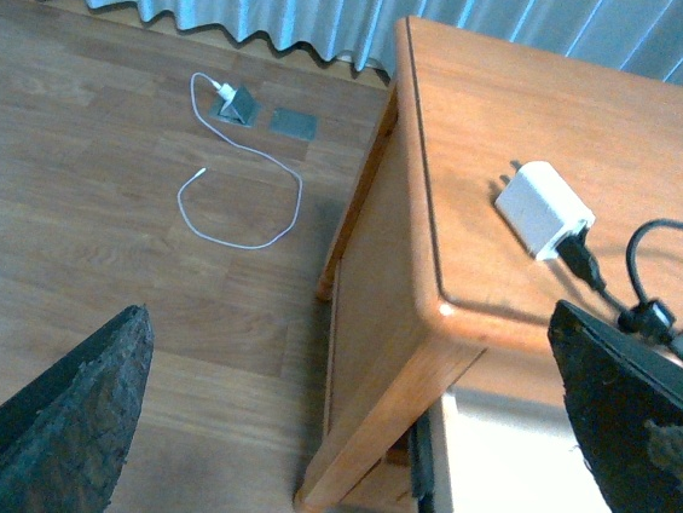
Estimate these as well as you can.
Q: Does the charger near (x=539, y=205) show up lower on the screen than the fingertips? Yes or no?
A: No.
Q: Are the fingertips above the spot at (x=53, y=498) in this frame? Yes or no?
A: Yes.
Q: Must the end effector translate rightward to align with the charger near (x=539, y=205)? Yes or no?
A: Yes.
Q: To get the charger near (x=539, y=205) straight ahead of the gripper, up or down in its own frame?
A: down
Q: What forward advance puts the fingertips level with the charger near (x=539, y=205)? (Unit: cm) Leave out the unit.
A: 16.9
